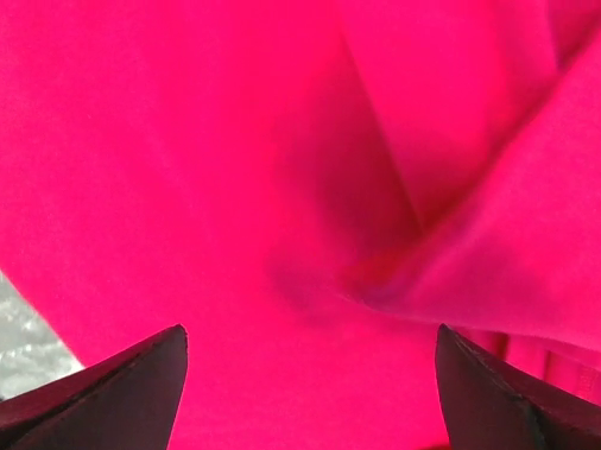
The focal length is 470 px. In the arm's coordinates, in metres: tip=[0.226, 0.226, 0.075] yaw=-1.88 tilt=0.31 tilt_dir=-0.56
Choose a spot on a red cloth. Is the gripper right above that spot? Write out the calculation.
Red cloth: pixel (311, 183)
Going straight down, the gripper lands at: (303, 248)
Error right in the picture ≈ 0.004 m
Error up in the picture ≈ 0.029 m
Picture right, in the arm's axes = (cos(yaw), sin(yaw)) = (cos(-1.88), sin(-1.88)) = (-0.304, -0.953)
Picture up, in the arm's axes = (-sin(yaw), cos(yaw)) = (0.953, -0.304)
Move = error right * picture right + error up * picture up = 0.004 * (-0.304, -0.953) + 0.029 * (0.953, -0.304) = (0.026, -0.013) m
New position = tip + move = (0.226, 0.226) + (0.026, -0.013) = (0.252, 0.213) m
Distance to move = sqrt(0.026^2 + (-0.013)^2) = 0.029 m
Lined up (within 0.02 m)? 0.029 >= 0.02, so no
